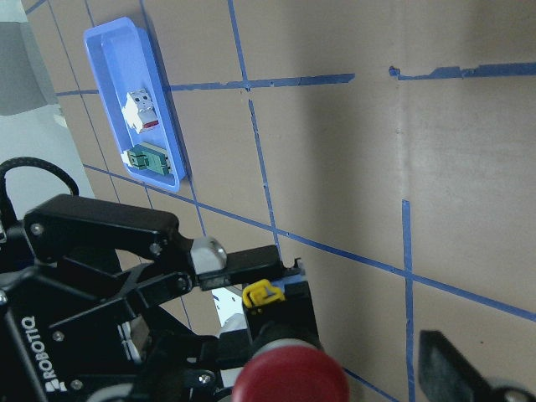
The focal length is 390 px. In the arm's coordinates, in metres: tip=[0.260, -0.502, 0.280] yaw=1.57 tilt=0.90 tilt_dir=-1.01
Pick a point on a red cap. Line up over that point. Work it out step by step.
Red cap: pixel (289, 373)
Going straight down, the gripper lands at: (524, 152)
Error right in the image ≈ 0.010 m (as if seen from straight overhead; perspective puts the point's pixel left of the landing spot)
Error up in the image ≈ 0.006 m (as if seen from straight overhead; perspective puts the point's pixel below the landing spot)
Image right, in the arm's axes = (cos(yaw), sin(yaw)) = (cos(1.57), sin(1.57)) = (0.001, 1.000)
Image up, in the arm's axes = (-sin(yaw), cos(yaw)) = (-1.000, 0.001)
Move = error right * image right + error up * image up = 0.010 * (0.001, 1.000) + 0.006 * (-1.000, 0.001) = (-0.006, 0.010) m
Target = tip + move = (0.260, -0.502) + (-0.006, 0.010) = (0.254, -0.492) m
Length of the move = sqrt((-0.006)^2 + 0.010^2) = 0.012 m
Lined up before the move (within 0.02 m)? 0.012 < 0.02, so yes
